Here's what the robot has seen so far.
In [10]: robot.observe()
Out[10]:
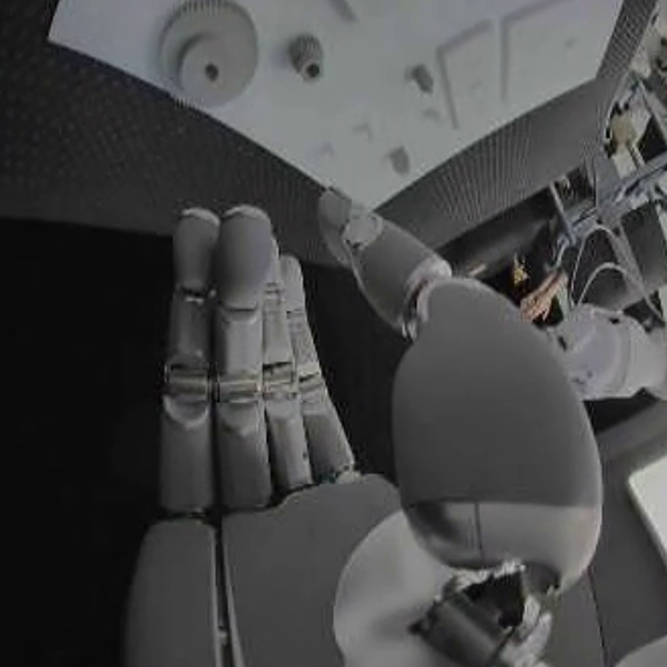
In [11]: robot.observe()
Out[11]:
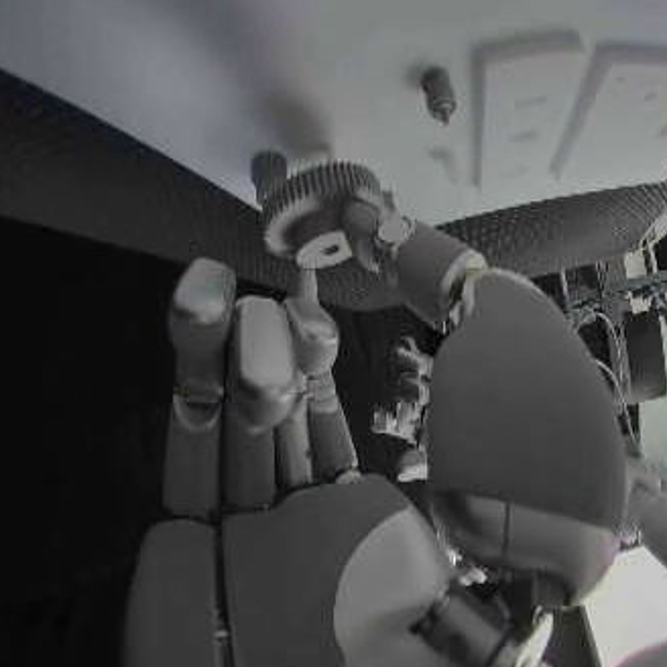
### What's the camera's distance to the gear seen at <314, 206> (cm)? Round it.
12

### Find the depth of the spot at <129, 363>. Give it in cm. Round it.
26

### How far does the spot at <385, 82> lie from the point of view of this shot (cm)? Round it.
10

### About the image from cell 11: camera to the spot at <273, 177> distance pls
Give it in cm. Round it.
14

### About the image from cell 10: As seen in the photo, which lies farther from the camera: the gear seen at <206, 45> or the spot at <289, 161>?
spot at <289, 161>

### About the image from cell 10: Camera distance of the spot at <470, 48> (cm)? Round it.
16

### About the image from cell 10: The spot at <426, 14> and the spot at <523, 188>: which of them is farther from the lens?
spot at <523, 188>

